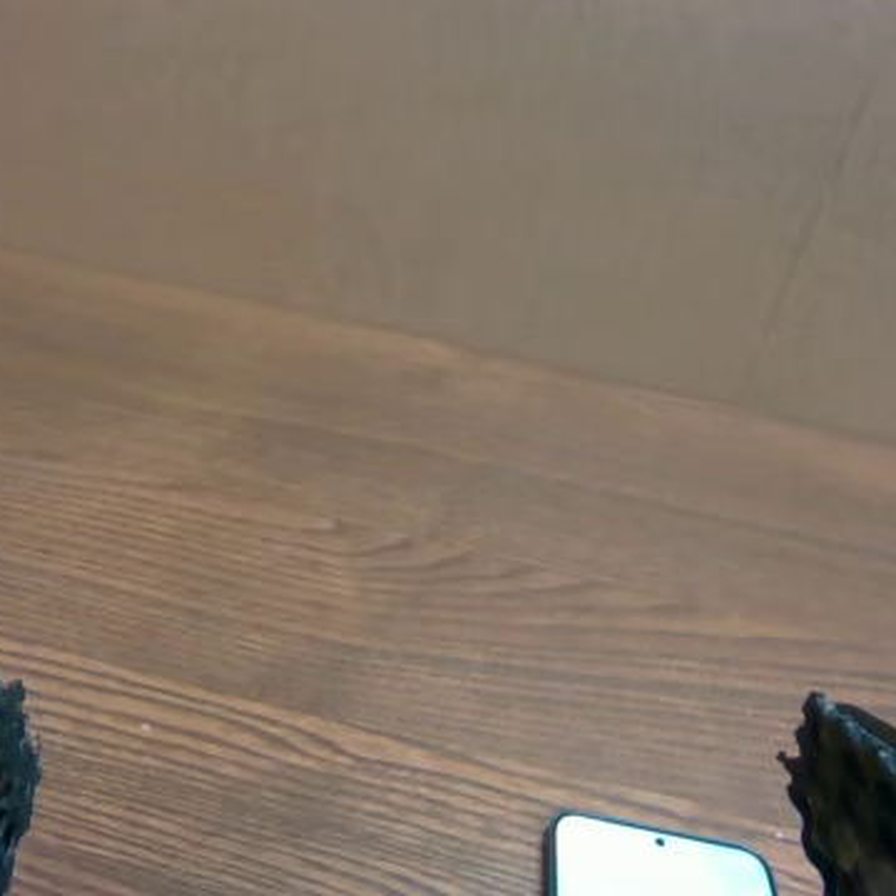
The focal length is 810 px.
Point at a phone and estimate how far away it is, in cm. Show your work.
Pixel: (616, 857)
Edges: (548, 853), (752, 853)
Size in pixels = 752 - 548 = 204 px
True size: about 7.2 cm
Depth = focal length * true size / size in pixels = 810 * 7.2 / 204 = 28.6 cm
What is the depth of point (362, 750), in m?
0.296
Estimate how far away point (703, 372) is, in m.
0.613
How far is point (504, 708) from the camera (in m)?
0.325
